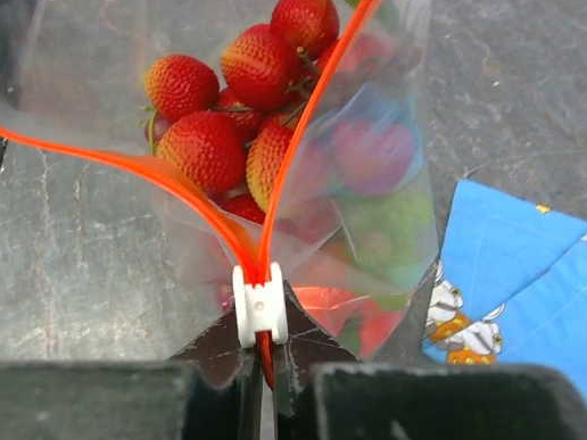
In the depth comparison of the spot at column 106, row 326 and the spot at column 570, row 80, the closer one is the spot at column 106, row 326.
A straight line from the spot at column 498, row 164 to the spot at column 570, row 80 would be 14.1 centimeters long.
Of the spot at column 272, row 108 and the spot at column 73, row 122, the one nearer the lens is the spot at column 272, row 108.
